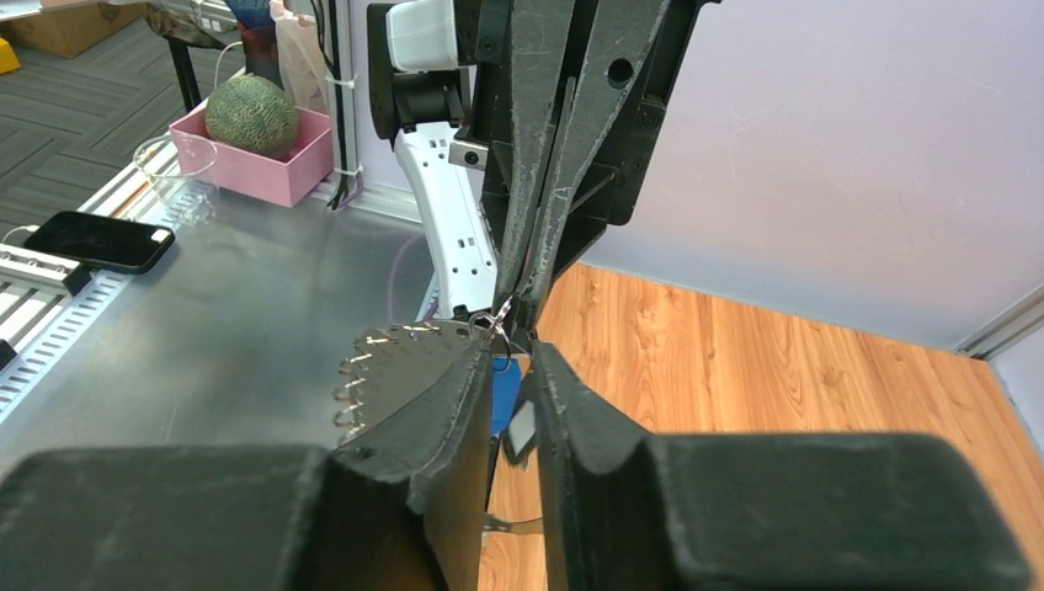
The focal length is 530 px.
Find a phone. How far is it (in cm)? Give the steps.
Location: (117, 245)
Opposite edges: (36, 231), (162, 253)
Size in the image = √((162 − 36)² + (253 − 231)²) = 128 px
Real size ≈ 14.8 cm
Distance = focal length × real size ÷ size in the image = 530 × 14.8 ÷ 128 = 61.3 cm
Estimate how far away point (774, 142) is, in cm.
65.8
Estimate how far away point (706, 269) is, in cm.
81.7
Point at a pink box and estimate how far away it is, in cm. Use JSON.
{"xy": [277, 181], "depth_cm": 70.6}
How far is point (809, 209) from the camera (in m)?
0.716
